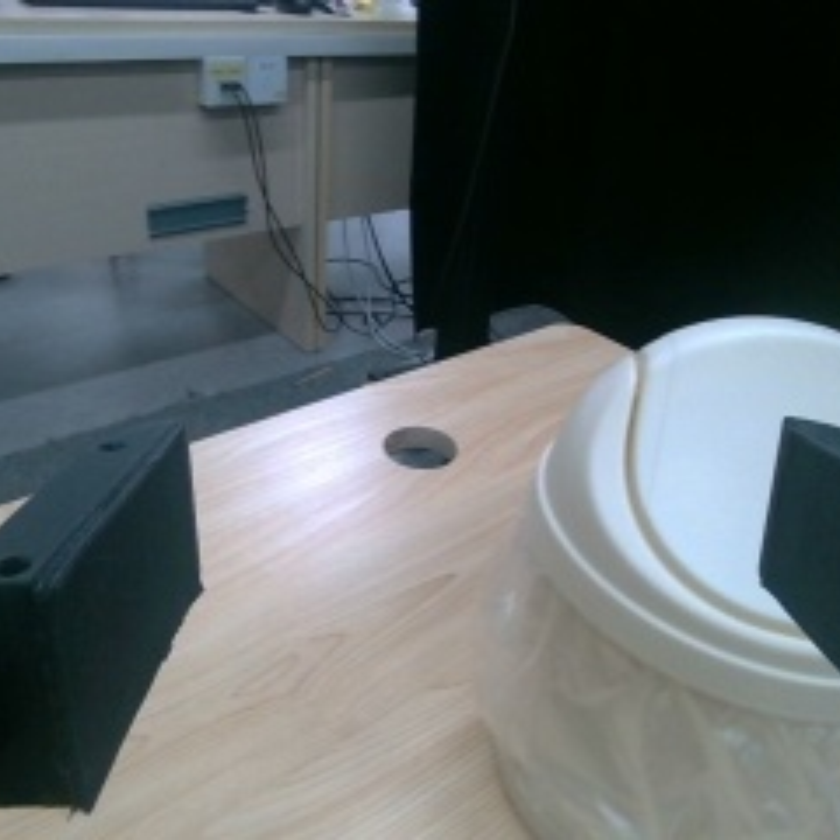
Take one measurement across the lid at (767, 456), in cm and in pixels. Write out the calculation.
True span ≈ 10.7 cm
Edges: (666, 669), (827, 331)
Apparent span = √((827 - 666)² + (669 - 331)²) = 374 px
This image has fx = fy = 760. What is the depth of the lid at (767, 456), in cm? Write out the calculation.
Depth = focal length × true span / apparent span = 760 × 10.7 / 374 = 21.7 cm
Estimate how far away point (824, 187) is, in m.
0.98
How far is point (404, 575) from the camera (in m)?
0.41
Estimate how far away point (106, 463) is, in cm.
8.4
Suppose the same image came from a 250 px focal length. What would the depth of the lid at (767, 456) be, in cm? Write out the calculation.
Depth = focal length × true span / apparent span = 250 × 10.7 / 374 = 7.2 cm
